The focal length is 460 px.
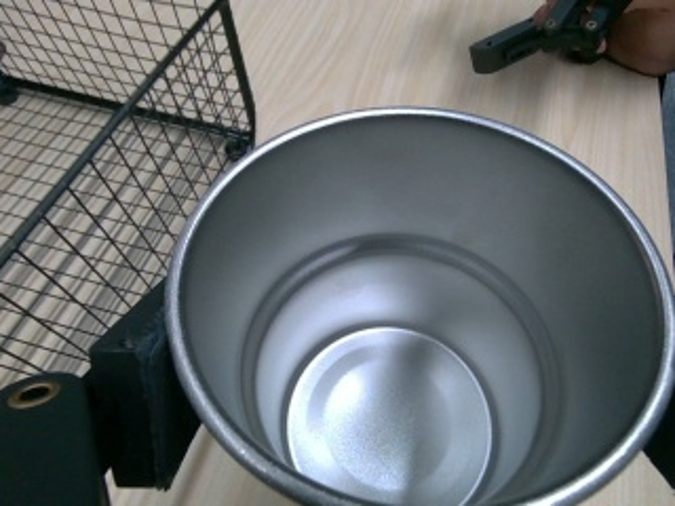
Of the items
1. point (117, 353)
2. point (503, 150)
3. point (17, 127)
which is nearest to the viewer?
point (117, 353)

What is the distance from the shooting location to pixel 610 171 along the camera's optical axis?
0.976 ft

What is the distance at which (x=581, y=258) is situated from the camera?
7.9cm

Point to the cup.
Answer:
(418, 317)

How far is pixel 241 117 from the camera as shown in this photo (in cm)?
32.9

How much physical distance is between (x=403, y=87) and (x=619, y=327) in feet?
1.01

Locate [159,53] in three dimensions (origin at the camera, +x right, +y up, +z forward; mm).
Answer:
(-141, 159, 370)

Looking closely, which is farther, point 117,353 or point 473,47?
point 473,47

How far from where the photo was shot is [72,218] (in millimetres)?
280

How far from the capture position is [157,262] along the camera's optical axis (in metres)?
0.26

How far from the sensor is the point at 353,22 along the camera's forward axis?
1.276 feet

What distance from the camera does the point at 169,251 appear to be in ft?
0.86

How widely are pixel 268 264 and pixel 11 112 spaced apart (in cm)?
33.6

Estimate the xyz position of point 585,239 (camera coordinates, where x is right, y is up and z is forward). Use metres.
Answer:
(0.043, 0.002, 0.077)

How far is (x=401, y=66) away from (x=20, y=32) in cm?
31.2

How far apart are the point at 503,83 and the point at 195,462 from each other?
32.6 centimetres

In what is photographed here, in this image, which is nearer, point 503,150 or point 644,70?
point 503,150

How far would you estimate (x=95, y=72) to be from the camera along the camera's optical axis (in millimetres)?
356
